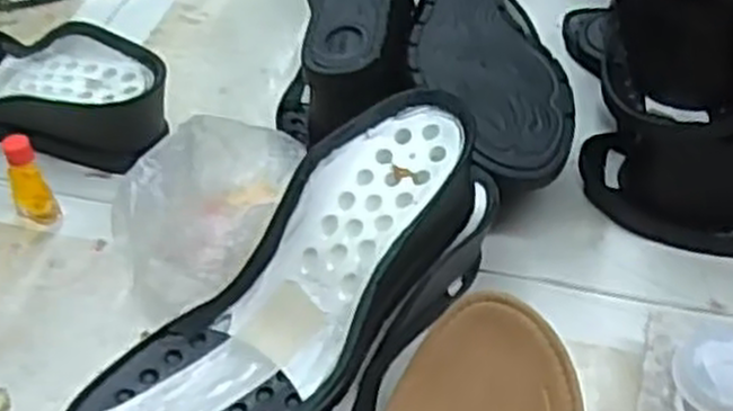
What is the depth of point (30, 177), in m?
0.471
